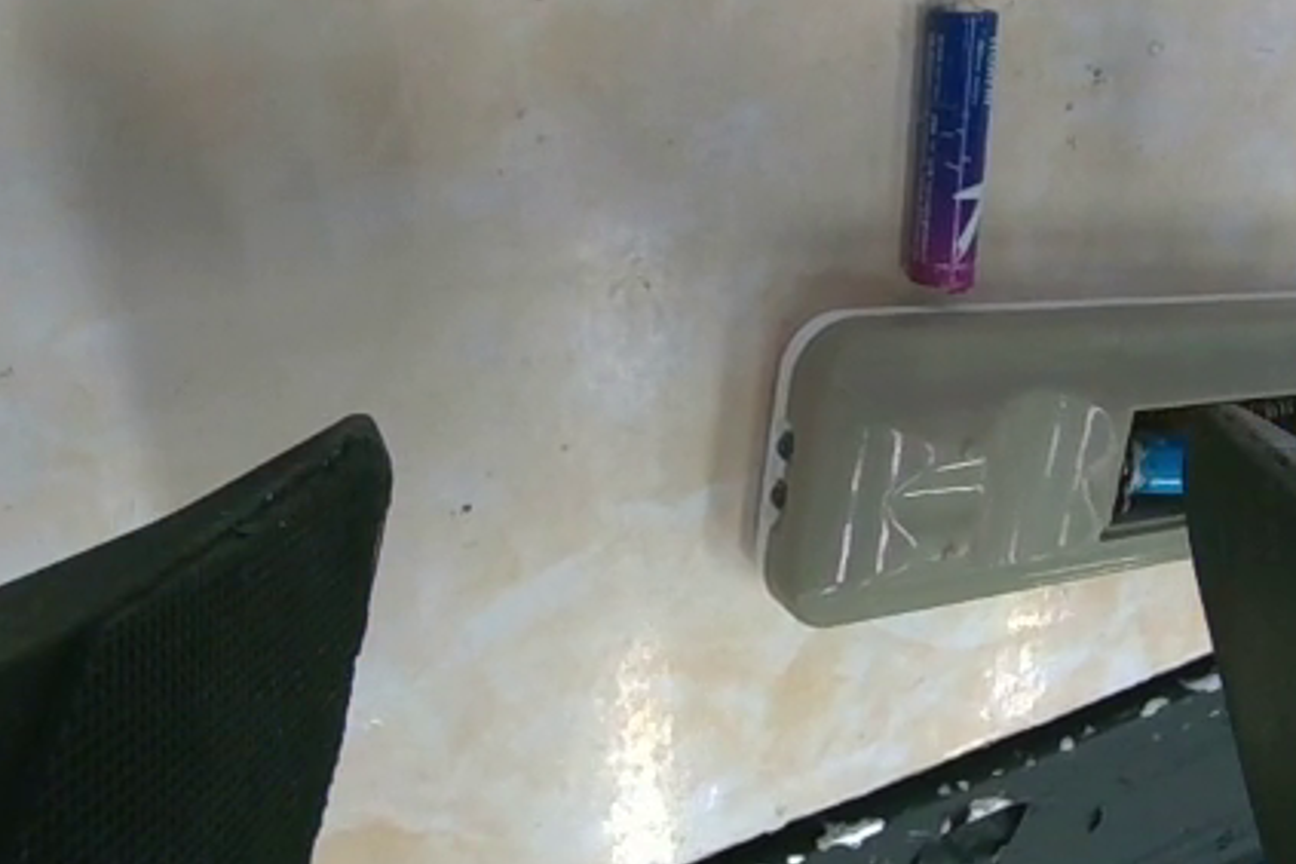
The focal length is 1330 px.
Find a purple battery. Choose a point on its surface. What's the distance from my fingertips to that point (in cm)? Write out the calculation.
Where the fingertips would meet: at (793, 442), depth: about 14.9 cm
Purple battery: at (957, 56), depth: about 19.6 cm
Ahead = object depth - fingertip depth = 19.6 - 14.9 = 4.7 cm
Right of the fingertips: about 2.4 cm
Down from the fingertips: about -5.1 cm
Total distance = sqrt(ahead^2 + right^2 + down^2) = sqrt(4.7^2 + 2.4^2 + (-5.1)^2) = 7.3 cm
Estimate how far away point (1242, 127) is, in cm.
24.3
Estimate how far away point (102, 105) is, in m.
0.148
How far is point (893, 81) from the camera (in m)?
0.201
